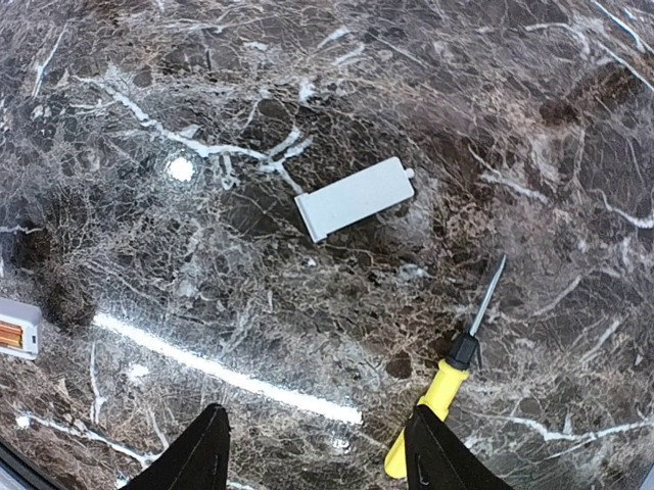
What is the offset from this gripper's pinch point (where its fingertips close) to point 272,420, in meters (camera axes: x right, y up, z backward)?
(-0.028, -0.056, -0.105)

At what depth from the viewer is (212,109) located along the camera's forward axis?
0.196 m

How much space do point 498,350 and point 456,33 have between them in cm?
19.9

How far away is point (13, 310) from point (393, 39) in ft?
0.994

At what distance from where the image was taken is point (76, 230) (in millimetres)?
207

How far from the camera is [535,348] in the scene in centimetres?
18.4

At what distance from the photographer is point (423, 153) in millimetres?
187

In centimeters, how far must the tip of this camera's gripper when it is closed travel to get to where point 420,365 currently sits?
11.5

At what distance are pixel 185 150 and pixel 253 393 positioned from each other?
0.154 m

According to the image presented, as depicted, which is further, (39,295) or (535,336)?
(39,295)

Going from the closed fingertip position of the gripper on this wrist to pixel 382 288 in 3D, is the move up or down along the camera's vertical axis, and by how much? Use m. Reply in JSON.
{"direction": "up", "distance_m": 0.028}

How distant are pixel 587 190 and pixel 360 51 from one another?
169 mm

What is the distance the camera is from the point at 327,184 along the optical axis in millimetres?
192

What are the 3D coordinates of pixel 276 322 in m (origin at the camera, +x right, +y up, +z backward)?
(-0.023, -0.043, -0.196)

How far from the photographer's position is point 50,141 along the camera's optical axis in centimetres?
20.8

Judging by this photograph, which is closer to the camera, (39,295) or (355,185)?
(355,185)

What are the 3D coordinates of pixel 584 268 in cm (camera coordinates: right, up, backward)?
(17.1, -1.5, -18.0)

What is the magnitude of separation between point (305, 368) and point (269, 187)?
0.106 m

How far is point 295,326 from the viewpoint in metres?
0.195

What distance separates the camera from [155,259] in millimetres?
202

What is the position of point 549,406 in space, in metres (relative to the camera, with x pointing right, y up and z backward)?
(0.156, -0.108, -0.183)

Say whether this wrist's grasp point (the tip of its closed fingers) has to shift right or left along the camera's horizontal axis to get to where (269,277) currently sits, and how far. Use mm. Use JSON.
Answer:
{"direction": "left", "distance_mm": 27}

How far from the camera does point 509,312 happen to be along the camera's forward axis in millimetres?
185

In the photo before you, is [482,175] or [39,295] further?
[39,295]

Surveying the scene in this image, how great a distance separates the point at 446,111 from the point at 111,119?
0.218m
